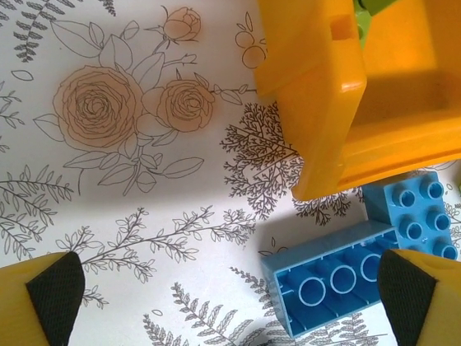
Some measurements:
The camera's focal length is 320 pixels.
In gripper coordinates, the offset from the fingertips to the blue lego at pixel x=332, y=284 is 0.048 metres to the right, 0.047 metres down and 0.034 metres forward.
